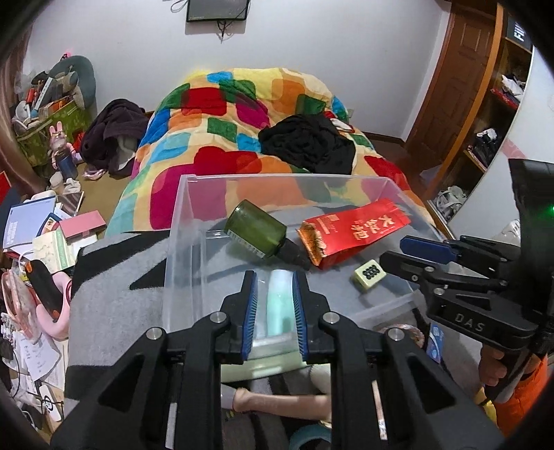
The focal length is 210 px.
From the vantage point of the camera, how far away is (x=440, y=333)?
166 mm

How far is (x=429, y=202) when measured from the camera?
1.290m

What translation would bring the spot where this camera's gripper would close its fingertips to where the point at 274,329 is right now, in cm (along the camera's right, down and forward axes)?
(-0.2, 5.1, 2.6)

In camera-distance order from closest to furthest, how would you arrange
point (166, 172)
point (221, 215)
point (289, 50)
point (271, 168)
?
point (221, 215) < point (166, 172) < point (271, 168) < point (289, 50)

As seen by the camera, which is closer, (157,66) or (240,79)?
(240,79)

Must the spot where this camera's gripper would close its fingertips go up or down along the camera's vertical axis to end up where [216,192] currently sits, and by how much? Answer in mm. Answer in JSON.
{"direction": "up", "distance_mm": 67}

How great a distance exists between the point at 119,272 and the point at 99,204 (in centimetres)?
58.6

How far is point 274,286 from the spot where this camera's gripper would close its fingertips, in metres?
0.057

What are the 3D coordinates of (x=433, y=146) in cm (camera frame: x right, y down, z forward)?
(160.7, -79.6, 165.0)

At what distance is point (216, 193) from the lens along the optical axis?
211 millimetres

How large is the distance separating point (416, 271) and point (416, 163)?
2369 mm

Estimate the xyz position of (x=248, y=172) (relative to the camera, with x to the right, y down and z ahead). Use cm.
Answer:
(-6.2, -11.1, 44.9)

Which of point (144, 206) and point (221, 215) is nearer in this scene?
point (221, 215)

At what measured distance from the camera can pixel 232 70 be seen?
2.202ft

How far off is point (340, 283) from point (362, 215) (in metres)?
0.086

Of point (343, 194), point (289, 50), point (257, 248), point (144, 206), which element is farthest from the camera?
point (289, 50)

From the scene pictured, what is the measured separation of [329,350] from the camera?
61mm

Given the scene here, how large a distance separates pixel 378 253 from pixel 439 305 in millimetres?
168

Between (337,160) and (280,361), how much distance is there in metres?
0.605

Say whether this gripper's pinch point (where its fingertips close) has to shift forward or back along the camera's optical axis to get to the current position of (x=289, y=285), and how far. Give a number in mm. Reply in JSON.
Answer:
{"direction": "forward", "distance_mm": 53}

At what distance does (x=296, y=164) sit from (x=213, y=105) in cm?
35.7

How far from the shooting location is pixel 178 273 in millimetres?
130

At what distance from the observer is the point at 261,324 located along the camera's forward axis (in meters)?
0.169

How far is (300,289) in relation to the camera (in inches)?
3.88

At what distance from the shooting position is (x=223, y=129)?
0.588 metres

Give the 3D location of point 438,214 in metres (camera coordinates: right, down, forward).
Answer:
(1.174, -0.066, 1.224)

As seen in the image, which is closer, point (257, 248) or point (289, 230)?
point (257, 248)
